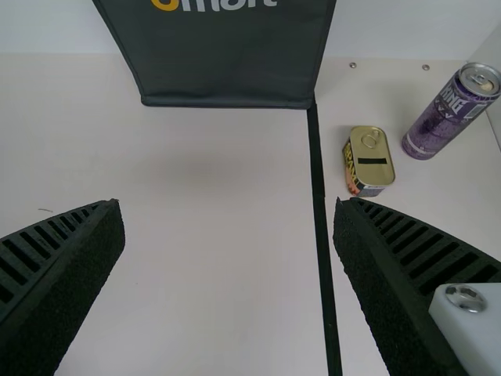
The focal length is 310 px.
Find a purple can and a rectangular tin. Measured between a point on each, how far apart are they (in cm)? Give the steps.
Purple can: pixel (447, 117), depth ≈ 40.8 cm
Rectangular tin: pixel (369, 161), depth ≈ 44.5 cm
Offset in the image plane ≈ 10.6 cm
Depth offset = 44.5 − 40.8 = 3.7 cm
Total distance = √(offset in the image plane² + depth offset²) = √(10.6² + 3.7²) = 11.2 cm
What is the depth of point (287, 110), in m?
0.54
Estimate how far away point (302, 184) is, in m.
0.48
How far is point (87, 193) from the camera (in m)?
0.47
